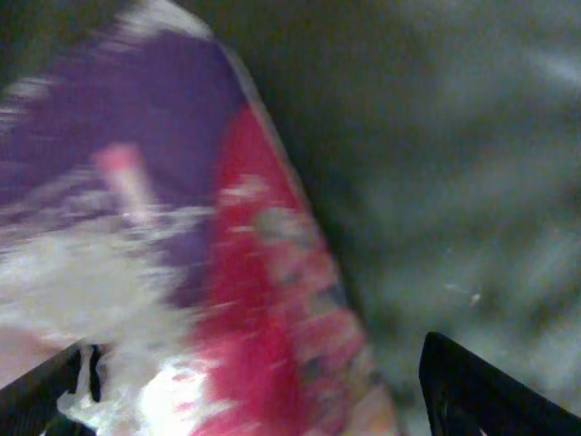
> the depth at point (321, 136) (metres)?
0.142 m
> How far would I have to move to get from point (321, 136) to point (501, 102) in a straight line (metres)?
0.060 m
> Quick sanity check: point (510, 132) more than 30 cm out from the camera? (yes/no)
no
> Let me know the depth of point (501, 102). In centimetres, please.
13.5 cm
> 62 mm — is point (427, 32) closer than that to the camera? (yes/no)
no
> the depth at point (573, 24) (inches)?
5.0 in
